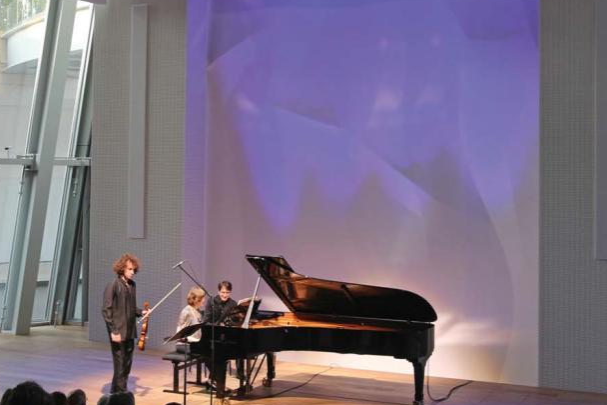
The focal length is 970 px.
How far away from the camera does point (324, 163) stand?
12.0m

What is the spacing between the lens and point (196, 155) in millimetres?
12407

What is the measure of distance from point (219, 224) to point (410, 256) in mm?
2597

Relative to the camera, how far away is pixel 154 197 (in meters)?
12.4

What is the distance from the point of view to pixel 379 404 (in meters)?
9.89

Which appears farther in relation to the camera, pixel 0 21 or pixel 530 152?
pixel 0 21

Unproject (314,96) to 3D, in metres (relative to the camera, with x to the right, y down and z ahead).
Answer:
(0.14, -1.32, 12.03)

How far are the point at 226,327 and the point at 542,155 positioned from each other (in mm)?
3843

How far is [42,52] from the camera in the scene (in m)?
13.7

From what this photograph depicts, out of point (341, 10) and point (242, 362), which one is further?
point (341, 10)

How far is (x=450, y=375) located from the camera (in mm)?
11299

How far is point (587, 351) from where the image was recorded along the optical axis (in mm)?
10268

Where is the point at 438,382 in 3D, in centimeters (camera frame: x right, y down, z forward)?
(151, 200, 1105)

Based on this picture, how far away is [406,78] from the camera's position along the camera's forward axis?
11.5 metres

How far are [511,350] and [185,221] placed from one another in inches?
167

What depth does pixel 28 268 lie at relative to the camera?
45.4ft

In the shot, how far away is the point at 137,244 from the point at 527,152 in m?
5.05

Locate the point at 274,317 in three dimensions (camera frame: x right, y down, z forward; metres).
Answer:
(-0.31, 1.19, 10.25)

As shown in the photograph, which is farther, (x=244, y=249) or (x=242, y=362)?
(x=244, y=249)

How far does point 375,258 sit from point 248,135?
7.53 ft

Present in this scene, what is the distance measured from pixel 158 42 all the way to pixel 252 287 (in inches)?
132
